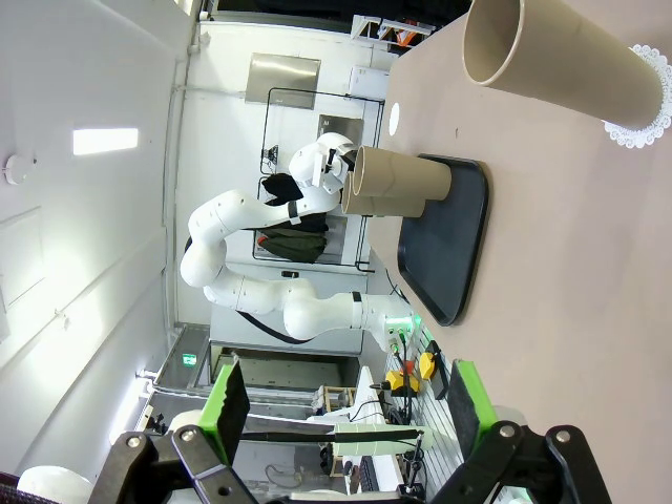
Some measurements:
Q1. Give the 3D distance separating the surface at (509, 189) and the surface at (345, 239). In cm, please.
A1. Roughly 418 cm.

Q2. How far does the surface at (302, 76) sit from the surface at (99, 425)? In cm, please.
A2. Roughly 406 cm.

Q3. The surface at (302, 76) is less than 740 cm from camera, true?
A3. Yes.

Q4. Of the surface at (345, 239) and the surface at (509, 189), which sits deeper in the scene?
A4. The surface at (345, 239).

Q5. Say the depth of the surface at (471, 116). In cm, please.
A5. Roughly 56 cm.

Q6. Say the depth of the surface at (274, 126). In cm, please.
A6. Roughly 406 cm.

